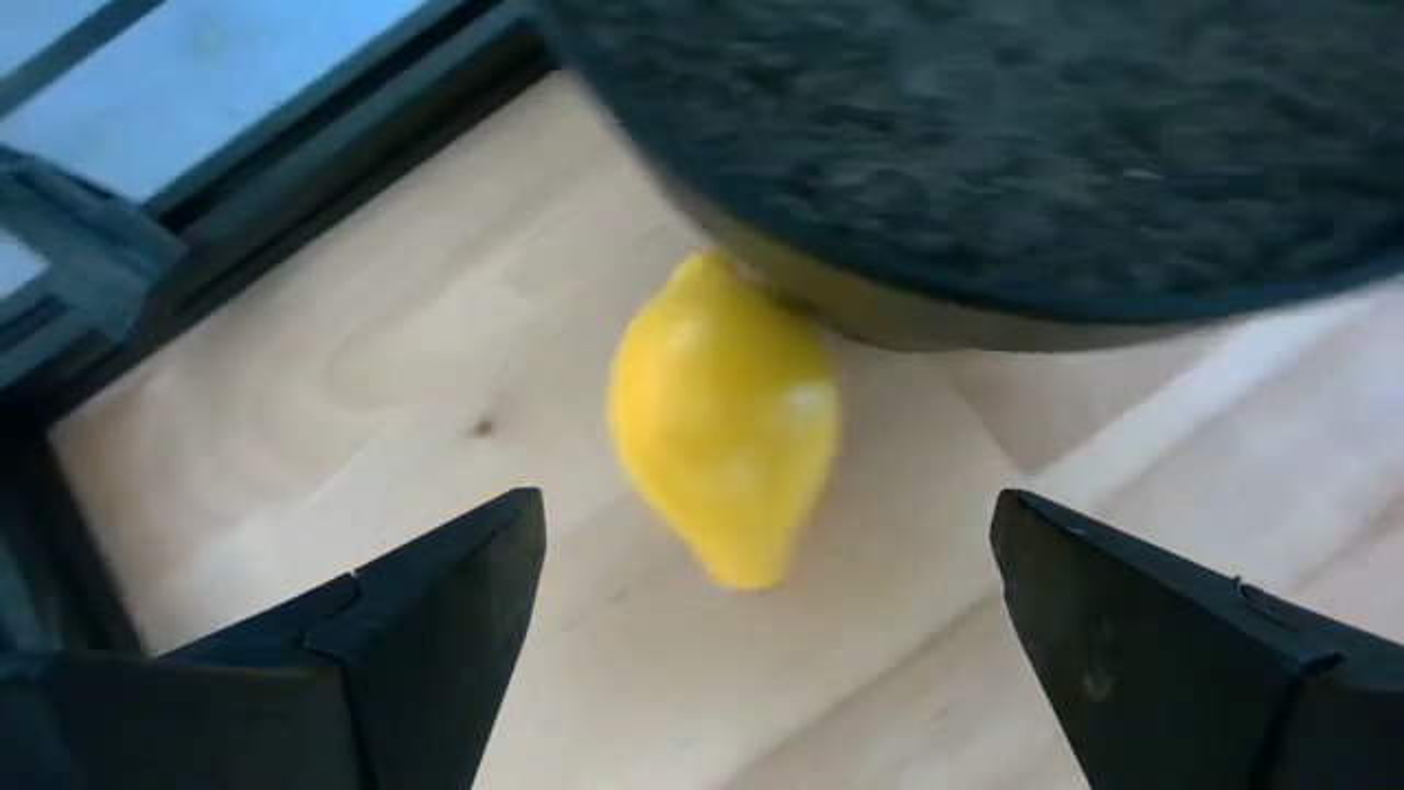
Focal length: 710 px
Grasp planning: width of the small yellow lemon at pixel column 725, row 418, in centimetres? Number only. 5.0
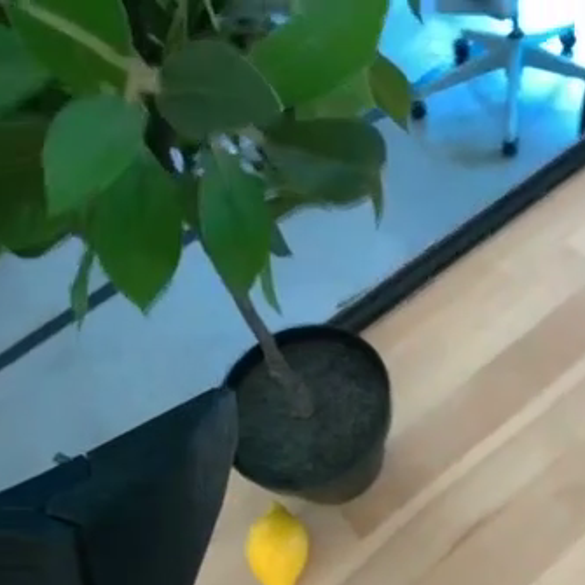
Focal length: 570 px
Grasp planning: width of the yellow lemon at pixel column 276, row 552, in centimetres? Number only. 4.8
